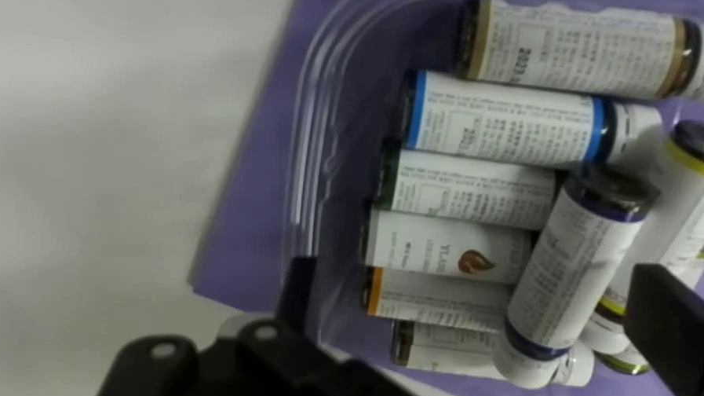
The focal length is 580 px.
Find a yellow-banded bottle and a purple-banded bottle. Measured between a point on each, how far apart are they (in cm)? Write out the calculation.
Yellow-banded bottle: pixel (683, 214), depth ≈ 16.1 cm
Purple-banded bottle: pixel (573, 269), depth ≈ 16.8 cm
Gap in the image plane ≈ 3.2 cm
Depth gap = 16.8 - 16.1 = 0.7 cm
Distance = √(gap in the image plane² + depth gap²) = √(3.2² + 0.7²) = 3.3 cm
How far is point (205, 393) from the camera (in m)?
0.110
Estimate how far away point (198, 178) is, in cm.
22.2
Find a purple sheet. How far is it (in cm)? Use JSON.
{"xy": [247, 244], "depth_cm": 23.6}
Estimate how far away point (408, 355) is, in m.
0.222
